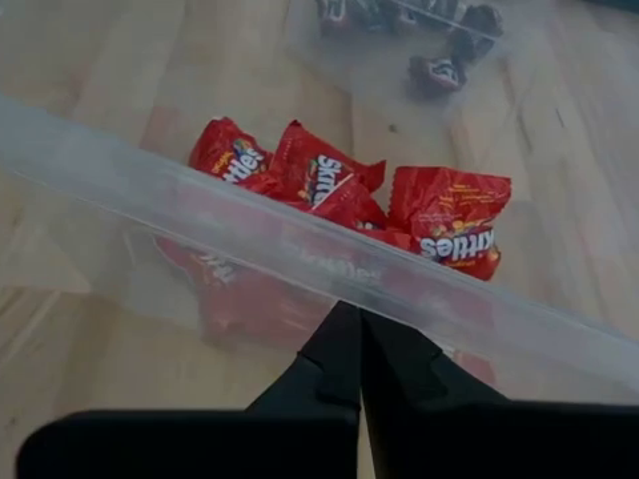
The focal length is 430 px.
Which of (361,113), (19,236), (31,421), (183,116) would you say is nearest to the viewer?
(31,421)

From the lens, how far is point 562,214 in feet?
1.028

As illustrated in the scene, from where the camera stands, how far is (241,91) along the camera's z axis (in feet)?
1.015

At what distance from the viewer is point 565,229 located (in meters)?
0.307

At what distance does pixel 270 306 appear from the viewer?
21.8 centimetres

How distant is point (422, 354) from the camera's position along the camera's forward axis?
0.242ft

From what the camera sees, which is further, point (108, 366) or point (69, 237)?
point (69, 237)

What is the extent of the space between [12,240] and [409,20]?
1.196 feet

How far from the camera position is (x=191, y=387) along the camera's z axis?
7.96 inches

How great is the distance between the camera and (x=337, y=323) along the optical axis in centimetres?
8.8

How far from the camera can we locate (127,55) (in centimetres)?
30.5

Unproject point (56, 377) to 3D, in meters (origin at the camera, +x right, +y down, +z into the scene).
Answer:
(-0.120, 0.063, 0.192)

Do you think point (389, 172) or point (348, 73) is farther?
point (348, 73)

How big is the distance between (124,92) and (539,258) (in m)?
0.298

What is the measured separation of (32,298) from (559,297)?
0.983 feet

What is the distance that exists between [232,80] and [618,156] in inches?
12.51

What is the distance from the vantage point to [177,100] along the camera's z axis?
0.962 feet

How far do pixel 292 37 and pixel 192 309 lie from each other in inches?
9.60

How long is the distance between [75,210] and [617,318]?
332mm

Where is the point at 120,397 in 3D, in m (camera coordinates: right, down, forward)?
(-0.091, 0.072, 0.194)

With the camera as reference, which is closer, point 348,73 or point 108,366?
point 108,366

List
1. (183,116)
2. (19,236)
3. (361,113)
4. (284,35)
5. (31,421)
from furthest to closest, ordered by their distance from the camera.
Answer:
(284,35) → (361,113) → (183,116) → (19,236) → (31,421)

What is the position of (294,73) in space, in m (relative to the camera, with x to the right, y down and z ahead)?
(-0.019, -0.127, 0.332)
